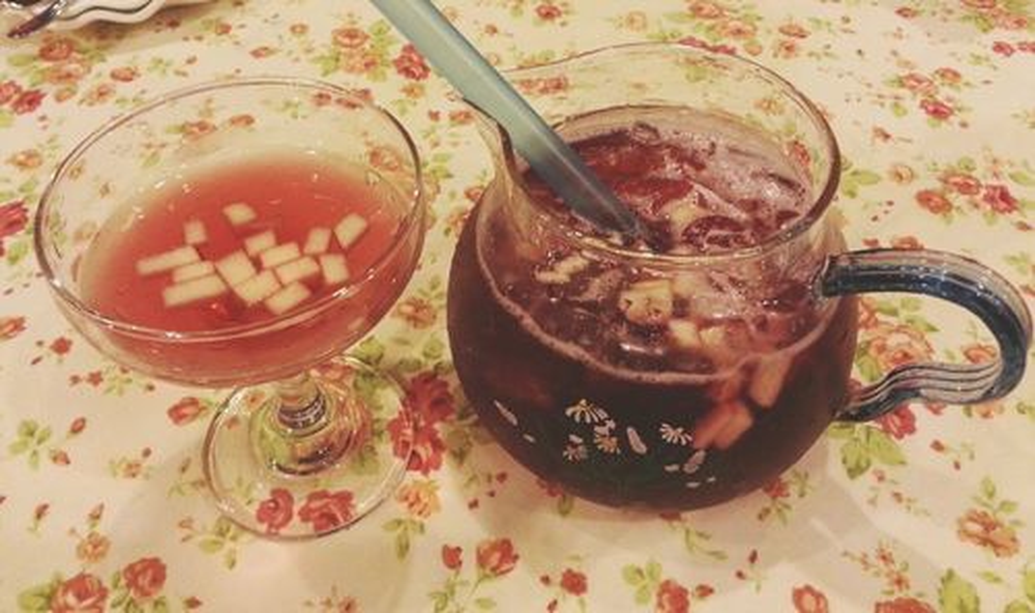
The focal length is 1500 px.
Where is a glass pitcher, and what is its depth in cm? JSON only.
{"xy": [696, 297], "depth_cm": 38.6}
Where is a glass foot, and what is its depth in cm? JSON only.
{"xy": [309, 452], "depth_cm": 46.5}
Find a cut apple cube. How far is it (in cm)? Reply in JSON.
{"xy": [193, 290], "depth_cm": 43.1}
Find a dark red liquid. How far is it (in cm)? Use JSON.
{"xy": [636, 359], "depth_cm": 38.3}
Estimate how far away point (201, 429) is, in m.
0.47
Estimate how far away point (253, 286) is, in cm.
43.3
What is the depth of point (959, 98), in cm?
57.0
